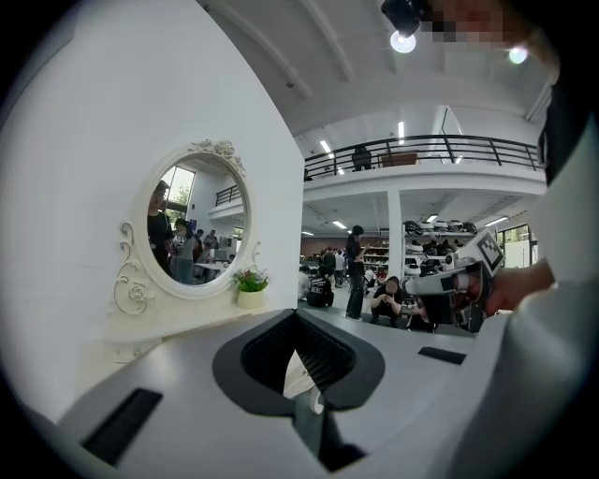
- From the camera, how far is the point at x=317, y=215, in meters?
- I'd say 4.321 m.
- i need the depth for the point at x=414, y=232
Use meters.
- I'd estimate 2.118 m.
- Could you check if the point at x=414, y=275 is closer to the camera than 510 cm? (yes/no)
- Yes
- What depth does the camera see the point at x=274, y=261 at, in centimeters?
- 90.6 cm from the camera.
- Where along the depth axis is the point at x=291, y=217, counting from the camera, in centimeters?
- Estimated at 109.9 cm.
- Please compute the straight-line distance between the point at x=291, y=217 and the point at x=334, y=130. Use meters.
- They're about 4.758 m apart.
